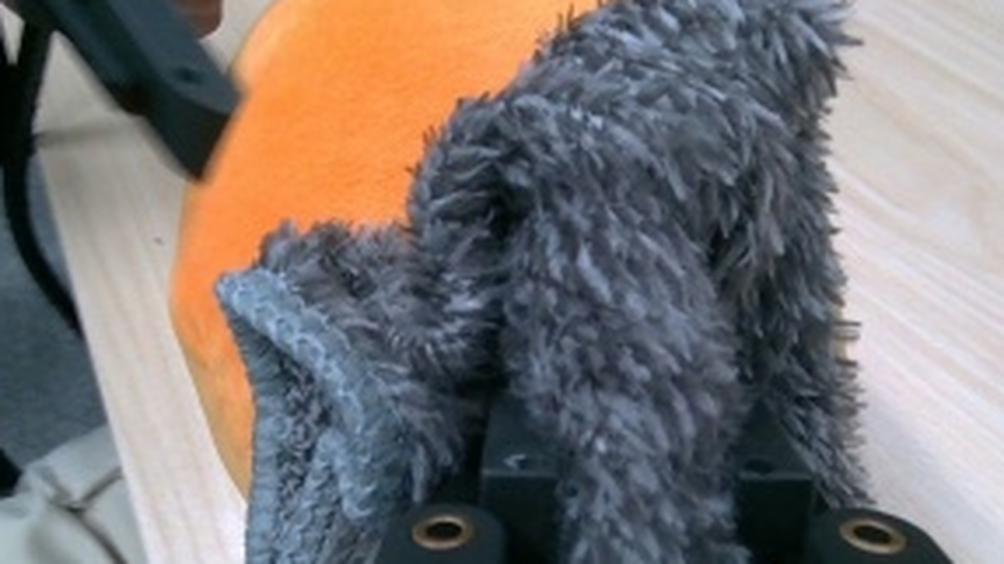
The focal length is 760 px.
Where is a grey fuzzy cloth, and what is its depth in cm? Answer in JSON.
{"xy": [606, 271], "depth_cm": 7.6}
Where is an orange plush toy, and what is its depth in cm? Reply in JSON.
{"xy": [411, 15], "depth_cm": 14.6}
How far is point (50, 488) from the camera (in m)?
0.32
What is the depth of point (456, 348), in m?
0.09
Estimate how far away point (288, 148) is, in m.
0.14
